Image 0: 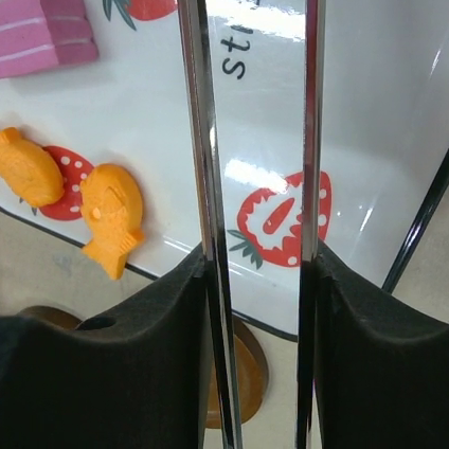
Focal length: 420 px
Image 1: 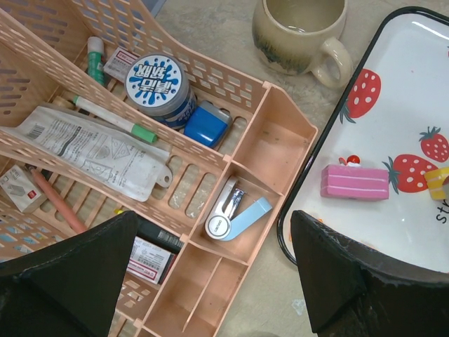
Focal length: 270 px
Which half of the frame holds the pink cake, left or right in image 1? Right
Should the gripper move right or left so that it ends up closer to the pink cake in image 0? Left
